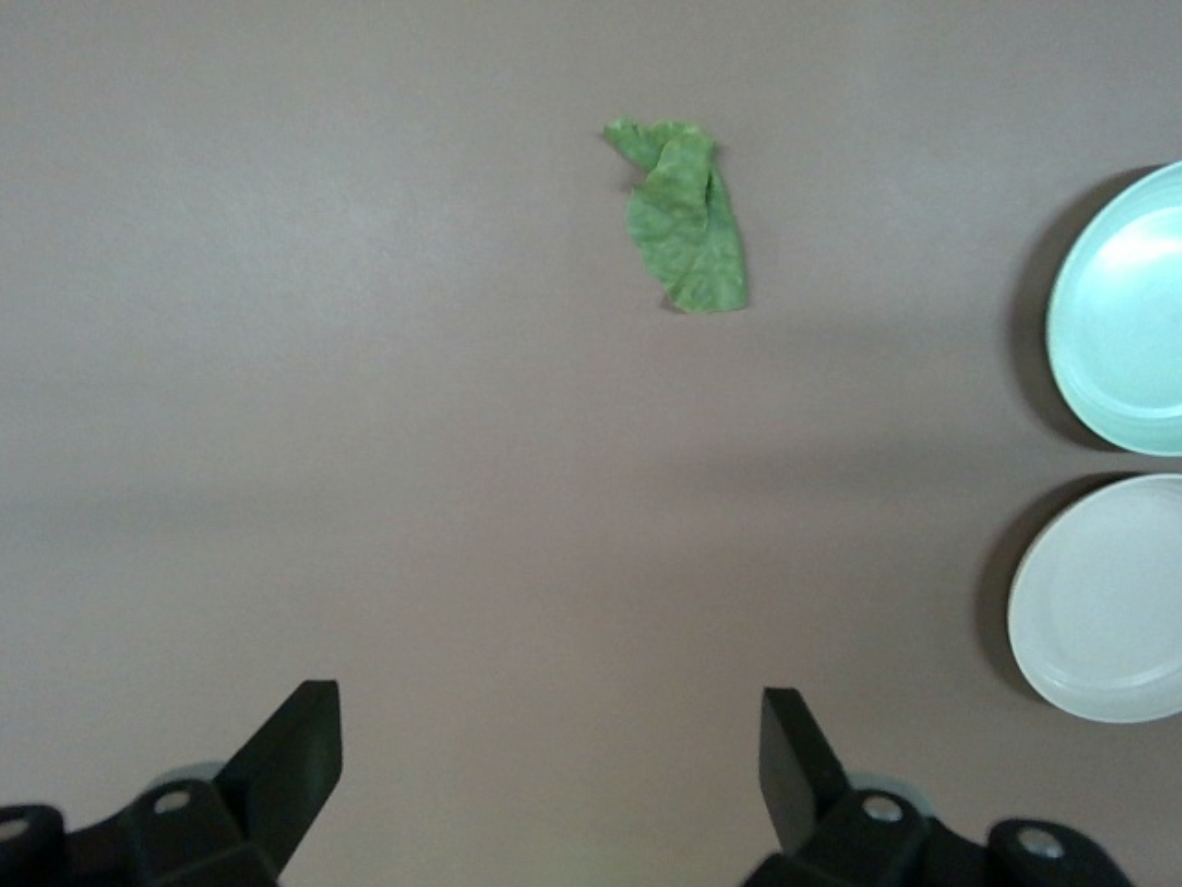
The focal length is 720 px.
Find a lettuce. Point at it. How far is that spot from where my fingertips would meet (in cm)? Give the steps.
Where the fingertips would meet: pixel (551, 722), depth ≈ 16.4 cm
Lettuce: pixel (686, 217), depth ≈ 47.1 cm
Forward = object depth - fingertip depth = 47.1 - 16.4 = 30.7 cm
Right of the fingertips ≈ 6.9 cm
Down from the fingertips ≈ -21.6 cm
Total distance = √(forward² + right² + down²) = √(30.7² + 6.9² + (-21.6)²) = 38.2 cm
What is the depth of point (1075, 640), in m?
0.548
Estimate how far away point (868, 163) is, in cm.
47.6
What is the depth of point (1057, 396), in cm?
51.2
